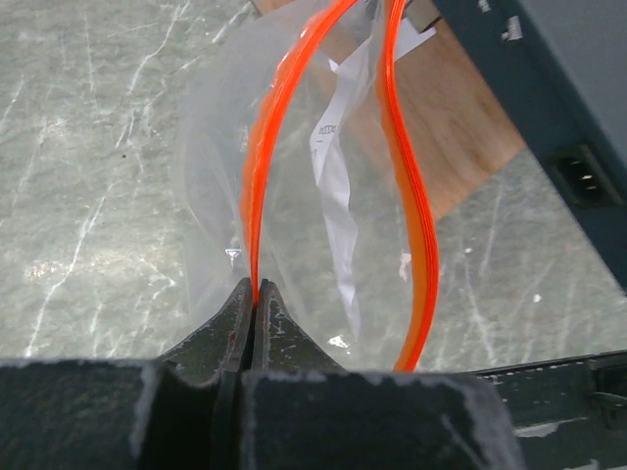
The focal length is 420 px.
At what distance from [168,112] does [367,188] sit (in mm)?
222

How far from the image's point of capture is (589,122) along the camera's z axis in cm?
17.9

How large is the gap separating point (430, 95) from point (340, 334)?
0.29 m

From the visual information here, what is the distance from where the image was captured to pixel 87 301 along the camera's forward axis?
0.36m

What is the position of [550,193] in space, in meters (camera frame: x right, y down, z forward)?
(0.291, -0.052, 0.547)

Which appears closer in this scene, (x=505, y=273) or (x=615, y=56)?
(x=615, y=56)

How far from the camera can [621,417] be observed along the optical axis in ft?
1.72

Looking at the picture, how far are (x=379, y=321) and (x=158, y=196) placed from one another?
0.850 feet

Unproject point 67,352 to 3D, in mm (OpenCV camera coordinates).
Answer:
(-217, 103, 353)

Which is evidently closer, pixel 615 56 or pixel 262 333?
pixel 262 333

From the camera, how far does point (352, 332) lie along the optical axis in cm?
44.1

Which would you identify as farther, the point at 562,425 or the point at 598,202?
the point at 562,425

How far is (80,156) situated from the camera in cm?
37.6

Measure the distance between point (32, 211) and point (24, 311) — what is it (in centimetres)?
9.0

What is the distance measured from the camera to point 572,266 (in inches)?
21.41

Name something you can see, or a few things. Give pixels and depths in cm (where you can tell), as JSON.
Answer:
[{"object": "clear zip-top bag", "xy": [334, 196]}, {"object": "power socket", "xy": [584, 176], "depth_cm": 19.8}]

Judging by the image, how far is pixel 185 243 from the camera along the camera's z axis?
0.40 meters

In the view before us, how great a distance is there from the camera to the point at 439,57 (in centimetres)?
50.5
